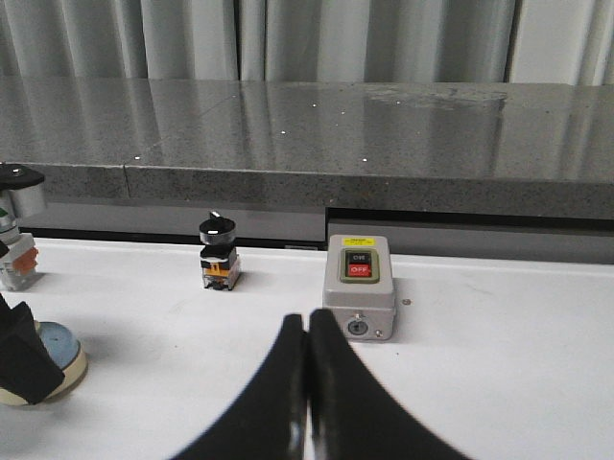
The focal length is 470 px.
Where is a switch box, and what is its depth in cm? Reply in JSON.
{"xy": [359, 296], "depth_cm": 37.9}
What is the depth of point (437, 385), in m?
0.354
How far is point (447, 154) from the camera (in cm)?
56.0
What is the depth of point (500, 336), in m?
0.405
